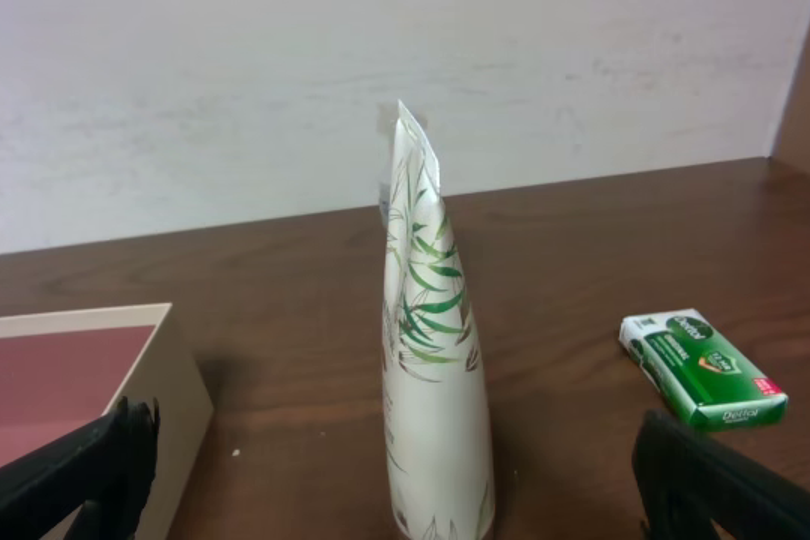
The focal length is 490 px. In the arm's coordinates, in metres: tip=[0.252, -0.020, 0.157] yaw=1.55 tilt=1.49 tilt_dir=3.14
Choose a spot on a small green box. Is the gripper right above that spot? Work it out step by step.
Small green box: pixel (719, 392)
Spot straight below the gripper: below the image
Error right in the image: about 0.165 m
Error up in the image: about 0.141 m
Image right, in the arm's axes = (cos(yaw), sin(yaw)) = (cos(1.55), sin(1.55)) = (0.021, 1.000)
Image up, in the arm's axes = (-sin(yaw), cos(yaw)) = (-1.000, 0.021)
Move = error right * image right + error up * image up = 0.165 * (0.021, 1.000) + 0.141 * (-1.000, 0.021) = (-0.138, 0.168) m
New position = tip + move = (0.252, -0.020) + (-0.138, 0.168) = (0.114, 0.148) m
Distance to move = sqrt((-0.138)^2 + 0.168^2) = 0.217 m
Lined up (within 0.02 m)? 0.217 >= 0.02, so no
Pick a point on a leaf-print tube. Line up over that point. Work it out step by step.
Leaf-print tube: pixel (435, 411)
Spot straight below the gripper: below the image
Error right in the image: about 0.007 m
Error up in the image: about 0.064 m
Image right, in the arm's axes = (cos(yaw), sin(yaw)) = (cos(1.55), sin(1.55)) = (0.021, 1.000)
Image up, in the arm's axes = (-sin(yaw), cos(yaw)) = (-1.000, 0.021)
Move = error right * image right + error up * image up = 0.007 * (0.021, 1.000) + 0.064 * (-1.000, 0.021) = (-0.064, 0.008) m
New position = tip + move = (0.252, -0.020) + (-0.064, 0.008) = (0.188, -0.012) m
Distance to move = sqrt((-0.064)^2 + 0.008^2) = 0.064 m
Lined up already (within 0.02 m)? 0.064 >= 0.02, so no
